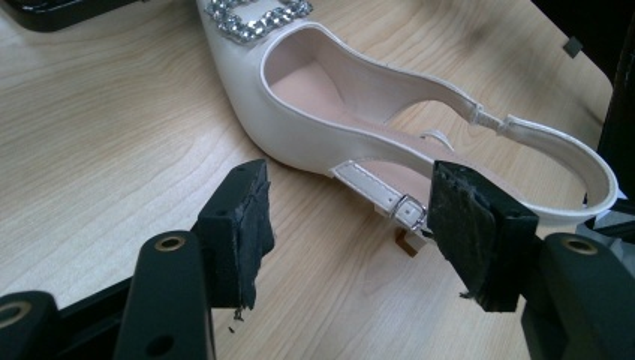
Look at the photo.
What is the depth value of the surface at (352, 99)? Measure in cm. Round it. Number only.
21
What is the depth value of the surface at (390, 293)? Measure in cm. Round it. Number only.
19
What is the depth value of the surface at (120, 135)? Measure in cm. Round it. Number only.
17
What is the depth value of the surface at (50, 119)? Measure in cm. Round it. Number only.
16
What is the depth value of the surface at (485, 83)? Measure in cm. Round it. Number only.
32
